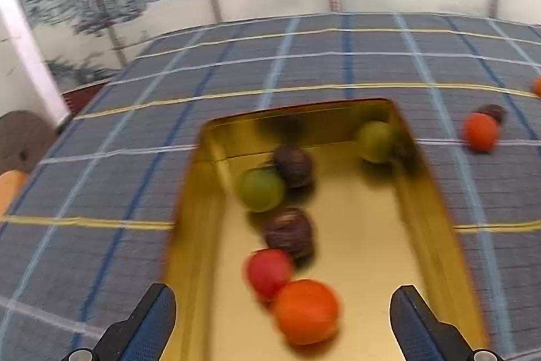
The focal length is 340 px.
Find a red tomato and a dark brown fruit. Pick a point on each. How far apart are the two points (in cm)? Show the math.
Red tomato: at (268, 267), depth ≈ 20.9 cm
Dark brown fruit: at (290, 230), depth ≈ 23.4 cm
Gap in the image plane ≈ 2.5 cm
Depth gap = 23.4 - 20.9 = 2.5 cm
Straight-line distance = sqrt(gap in the image plane^2 + depth gap^2) = sqrt(2.5^2 + 2.5^2) = 3.5 cm
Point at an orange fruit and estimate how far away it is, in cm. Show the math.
Pixel: (306, 305)
Edges: (275, 319), (338, 303)
Size in pixels = sqrt((338 - 275)^2 + (319 - 303)^2) = 65 px
Real size ≈ 3.7 cm
Distance from the camera = focal length * real size / size in pixels = 340 * 3.7 / 65 = 19.4 cm
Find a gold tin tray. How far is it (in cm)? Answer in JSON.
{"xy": [383, 227], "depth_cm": 24.9}
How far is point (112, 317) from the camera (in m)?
0.228
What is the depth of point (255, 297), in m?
0.226
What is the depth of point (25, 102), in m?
1.329
